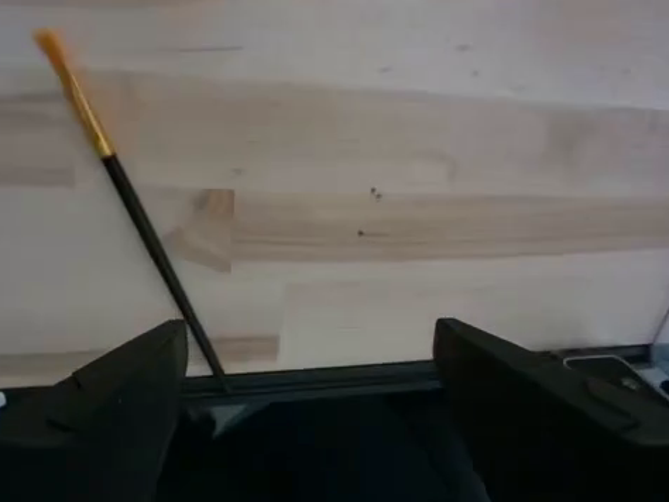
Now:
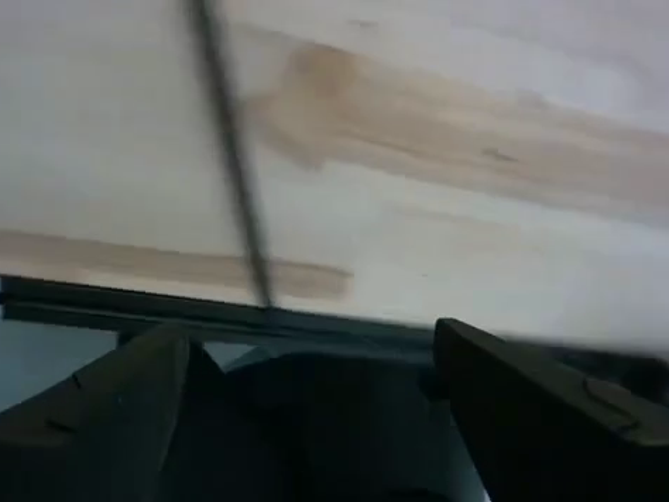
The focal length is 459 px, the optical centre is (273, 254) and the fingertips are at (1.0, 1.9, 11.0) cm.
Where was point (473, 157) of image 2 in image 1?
[350, 239]
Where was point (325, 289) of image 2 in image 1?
[260, 353]
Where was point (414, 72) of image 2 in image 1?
[283, 193]
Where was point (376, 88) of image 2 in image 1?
[258, 208]
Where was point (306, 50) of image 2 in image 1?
[200, 195]
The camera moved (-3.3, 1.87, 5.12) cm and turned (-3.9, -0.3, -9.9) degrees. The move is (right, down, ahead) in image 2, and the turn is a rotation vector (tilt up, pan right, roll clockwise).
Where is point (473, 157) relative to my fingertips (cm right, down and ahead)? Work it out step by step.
Match in image 1: (350, 239)
Lens distortion: small
Corrected for the turn = (350, 239) rotated by (3.9, 0.3, 9.9) degrees = (357, 221)
Shift in x = 357 - 473 = -116 px
Pixels from centre = 357 - 273 = 84 px
Depth = (focal length * move right - pixels from centre * move ahead) / shift = (459 * (-3.3) - 84 * 5.12) / (-116) = (-1514.7 - 430.08) / (-116) = -1944.78 / (-116) = 16.8 cm
Right of the camera = (x - centre x) * depth / focal length = (473 - 273) * 16.8 / 459 = 7.3 cm
Down from the camera = (y - centre y) * depth / focal length = (157 - 254) * 16.8 / 459 = -3.6 cm
From the fingertips = (right, down, depth) - fingertips = (7.3, -3.6, 16.8) - (1.0, 1.9, 11.0) = (6.3, -5.5, 5.8) cm
Between the fingers? no
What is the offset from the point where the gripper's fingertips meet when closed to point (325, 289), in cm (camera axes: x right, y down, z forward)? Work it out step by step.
Match in image 1: (260, 353)
Lens distortion: small
Corrected for the turn = (260, 353) rotated by (3.9, 0.3, 9.9) degrees = (249, 317)
Shift in x = 249 - 325 = -76 px
Pixels from centre = 249 - 273 = -24 px
Depth = (focal length * move right - pixels from centre * move ahead) / shift = (459 * (-3.3) - (-24) * 5.12) / (-76) = (-1514.7 - (-122.88)) / (-76) = -1391.82 / (-76) = 18.3 cm
Right of the camera = (x - centre x) * depth / focal length = (325 - 273) * 18.3 / 459 = 2.1 cm
Down from the camera = (y - centre y) * depth / focal length = (289 - 254) * 18.3 / 459 = 1.4 cm
From the fingertips = (right, down, depth) - fingertips = (2.1, 1.4, 18.3) - (1.0, 1.9, 11.0) = (1.1, -0.5, 7.3) cm
Between the fingers? no
